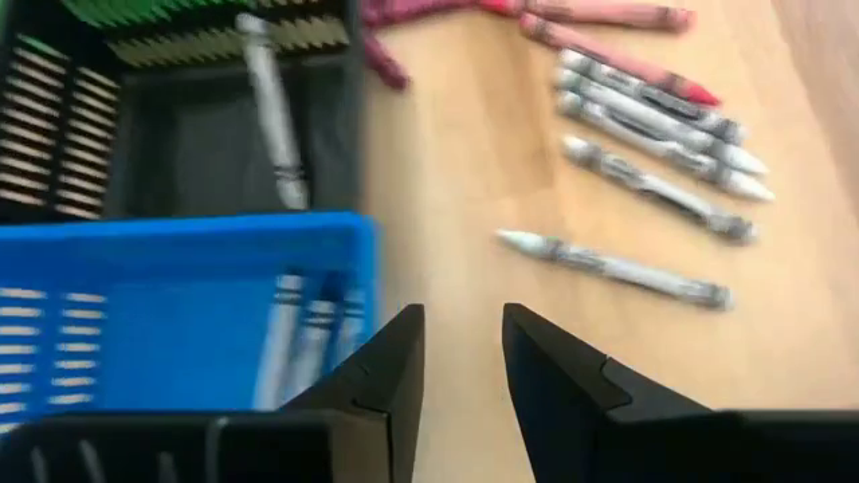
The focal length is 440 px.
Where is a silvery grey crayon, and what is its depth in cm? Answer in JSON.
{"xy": [702, 118], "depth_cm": 17.8}
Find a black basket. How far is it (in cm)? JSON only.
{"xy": [132, 134], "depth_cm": 21.6}
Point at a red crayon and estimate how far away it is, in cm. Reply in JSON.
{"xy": [544, 31], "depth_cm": 19.7}
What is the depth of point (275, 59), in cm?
21.3
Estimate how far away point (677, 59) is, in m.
0.192
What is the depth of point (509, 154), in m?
0.191
